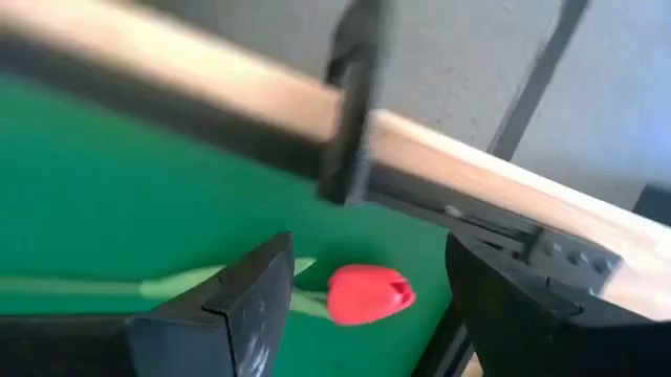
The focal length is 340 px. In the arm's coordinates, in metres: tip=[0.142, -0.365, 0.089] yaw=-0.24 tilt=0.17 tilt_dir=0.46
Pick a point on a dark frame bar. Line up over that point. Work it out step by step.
Dark frame bar: pixel (351, 105)
Where the gripper would land: (347, 199)
Error right in the image ≈ 0.000 m
Error up in the image ≈ 0.044 m
Image right, in the arm's axes = (cos(yaw), sin(yaw)) = (cos(-0.24), sin(-0.24)) = (0.971, -0.238)
Image up, in the arm's axes = (-sin(yaw), cos(yaw)) = (0.238, 0.971)
Move = error right × image right + error up × image up = 0.000 × (0.971, -0.238) + 0.044 × (0.238, 0.971) = (0.010, 0.043) m
Goal = tip + move = (0.142, -0.365) + (0.010, 0.043) = (0.152, -0.322) m
Distance to move = √(0.010² + 0.043²) = 0.044 m
Lined up before the move (within 0.02 m)? 0.044 ≥ 0.02, so no
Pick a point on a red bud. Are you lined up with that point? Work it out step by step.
Red bud: pixel (366, 295)
Where the gripper would land: (347, 199)
Error right in the image ≈ 0.012 m
Error up in the image ≈ -0.056 m
Image right, in the arm's axes = (cos(yaw), sin(yaw)) = (cos(-0.24), sin(-0.24)) = (0.971, -0.238)
Image up, in the arm's axes = (-sin(yaw), cos(yaw)) = (0.238, 0.971)
Move = error right × image right + error up × image up = 0.012 × (0.971, -0.238) + (-0.056) × (0.238, 0.971) = (-0.002, -0.057) m
Goal = tip + move = (0.142, -0.365) + (-0.002, -0.057) = (0.140, -0.422) m
Distance to move = √((-0.002)² + (-0.057)²) = 0.057 m
Lined up (within 0.02 m)? 0.057 ≥ 0.02, so no
